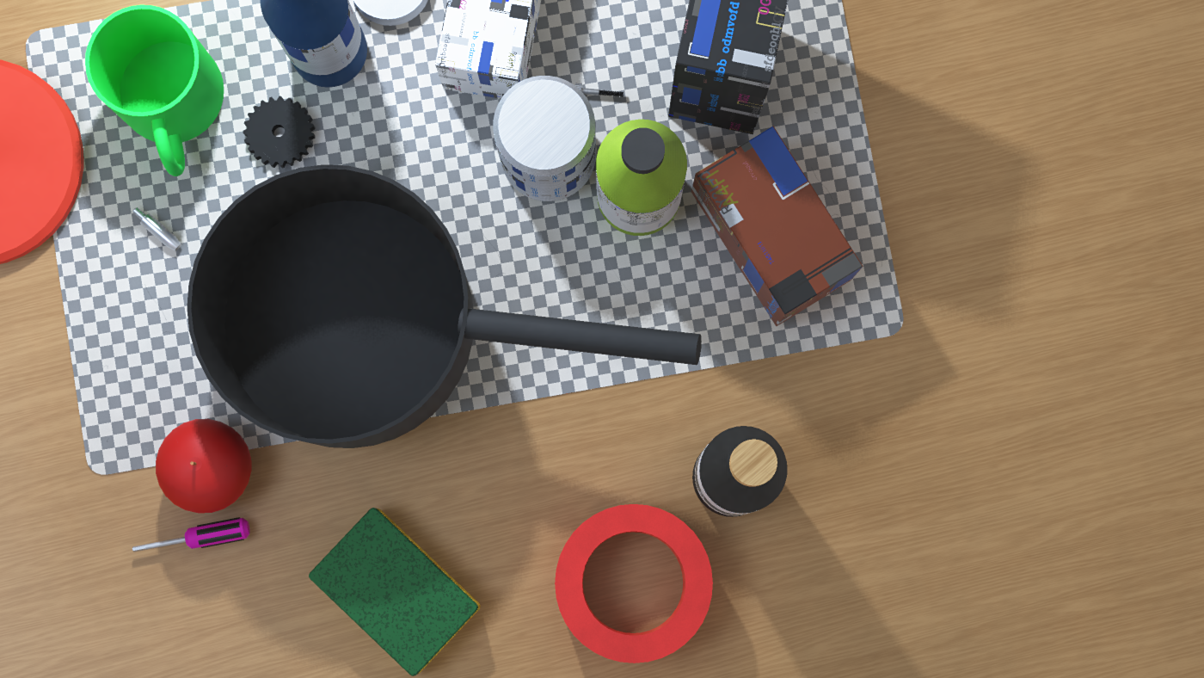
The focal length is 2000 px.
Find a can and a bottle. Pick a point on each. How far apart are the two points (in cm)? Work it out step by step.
Can: at (545, 138), depth ~ 144.1 cm
Bottle: at (640, 176), depth ~ 139.8 cm
Difference across the image ~ 7.4 cm
Depth difference = 144.1 - 139.8 = 4.3 cm
Straight-line distance = sqrt(difference across the image**2 + depth difference**2) = sqrt(7.4**2 + 4.3**2) = 8.6 cm
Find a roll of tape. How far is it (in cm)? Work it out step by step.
Pixel: (687, 605)
Edges: (578, 528), (689, 639)
Size in the image = sqrt((689 - 578)**2 + (639 - 528)**2) = 157 px
Actual size ~ 11.5 cm
Distance from the camera = focal length * actual size / size in the image = 2000 * 11.5 / 157 = 146.5 cm
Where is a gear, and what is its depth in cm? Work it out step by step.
Pixel: (273, 120)
Edges: (254, 156), (303, 107)
Size in the image = sqrt((303 - 254)**2 + (156 - 107)**2) = 69 px
Actual size ~ 5.3 cm
Distance from the camera = focal length * actual size / size in the image = 2000 * 5.3 / 69 = 153.6 cm
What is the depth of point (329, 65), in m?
1.496
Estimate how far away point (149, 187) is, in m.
1.549
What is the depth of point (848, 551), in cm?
151.9
